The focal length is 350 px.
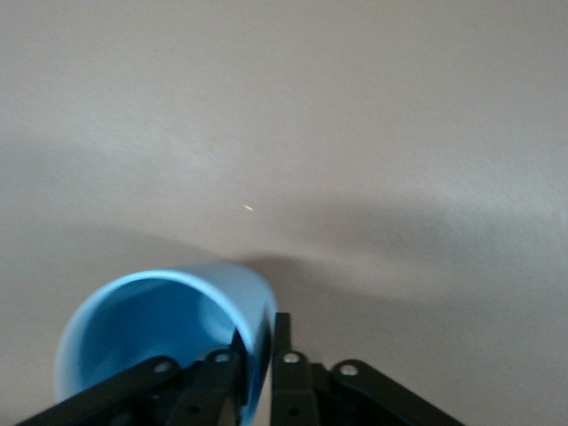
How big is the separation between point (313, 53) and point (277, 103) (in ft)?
0.130

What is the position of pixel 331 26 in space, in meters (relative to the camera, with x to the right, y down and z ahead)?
(0.029, -0.124, 0.221)

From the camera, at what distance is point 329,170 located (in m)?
0.229

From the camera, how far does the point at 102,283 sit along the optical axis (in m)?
0.237

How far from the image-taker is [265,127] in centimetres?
22.7

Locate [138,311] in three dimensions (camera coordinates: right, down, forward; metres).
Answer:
(-0.077, 0.049, 0.177)

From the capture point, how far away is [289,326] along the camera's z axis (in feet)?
0.488

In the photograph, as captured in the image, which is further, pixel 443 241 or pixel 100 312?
pixel 443 241

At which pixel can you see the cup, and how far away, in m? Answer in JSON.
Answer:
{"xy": [168, 334], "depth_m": 0.194}

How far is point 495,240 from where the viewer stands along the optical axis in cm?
23.1

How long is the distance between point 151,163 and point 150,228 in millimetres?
44

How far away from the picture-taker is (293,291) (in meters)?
0.235

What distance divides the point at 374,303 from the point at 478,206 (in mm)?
96

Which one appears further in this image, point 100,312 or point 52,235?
point 52,235

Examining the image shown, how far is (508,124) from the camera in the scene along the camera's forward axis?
0.225 meters

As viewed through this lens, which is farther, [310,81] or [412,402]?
[310,81]

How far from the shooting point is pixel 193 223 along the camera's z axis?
0.764ft

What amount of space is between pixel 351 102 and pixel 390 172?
0.053m
